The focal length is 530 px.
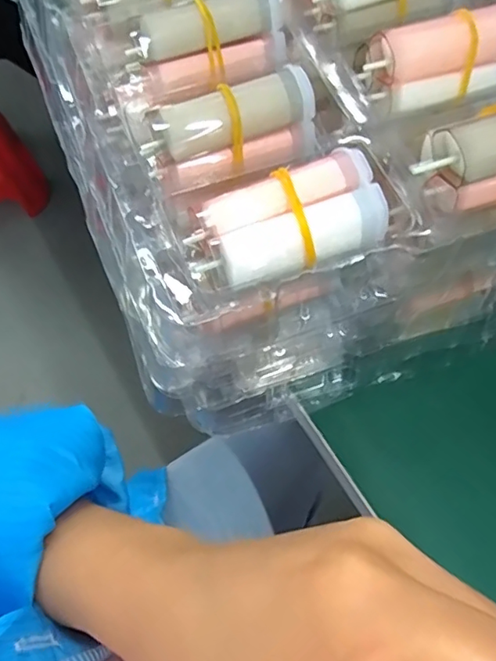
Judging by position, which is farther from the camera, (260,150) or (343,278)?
(343,278)

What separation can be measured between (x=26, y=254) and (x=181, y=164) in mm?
1048

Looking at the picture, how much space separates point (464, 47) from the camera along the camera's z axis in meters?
0.233

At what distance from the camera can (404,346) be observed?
1.050 feet

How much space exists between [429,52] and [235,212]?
0.112m

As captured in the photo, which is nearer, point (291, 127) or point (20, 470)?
point (20, 470)

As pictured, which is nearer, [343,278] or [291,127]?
[291,127]

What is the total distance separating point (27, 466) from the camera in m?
0.197

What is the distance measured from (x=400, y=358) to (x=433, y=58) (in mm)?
159

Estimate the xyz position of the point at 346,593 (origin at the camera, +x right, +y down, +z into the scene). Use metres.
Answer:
(0.022, 0.060, 0.121)

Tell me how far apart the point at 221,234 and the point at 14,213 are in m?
1.073

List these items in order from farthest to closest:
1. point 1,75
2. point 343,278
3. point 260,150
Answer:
point 1,75 > point 343,278 > point 260,150

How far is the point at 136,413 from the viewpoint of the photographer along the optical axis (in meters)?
1.165

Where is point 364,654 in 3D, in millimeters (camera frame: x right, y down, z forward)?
(25, 72, 117)

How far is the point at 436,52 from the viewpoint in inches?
9.11

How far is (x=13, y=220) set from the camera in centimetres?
112.0

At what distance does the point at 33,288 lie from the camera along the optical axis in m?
1.162

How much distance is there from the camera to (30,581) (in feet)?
0.583

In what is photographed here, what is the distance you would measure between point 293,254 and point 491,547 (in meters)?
0.547

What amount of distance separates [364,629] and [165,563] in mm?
70

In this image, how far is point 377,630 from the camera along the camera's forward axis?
117mm

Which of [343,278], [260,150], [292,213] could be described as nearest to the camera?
[292,213]

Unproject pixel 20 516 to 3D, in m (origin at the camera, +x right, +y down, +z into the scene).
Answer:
(-0.083, 0.068, 0.182)
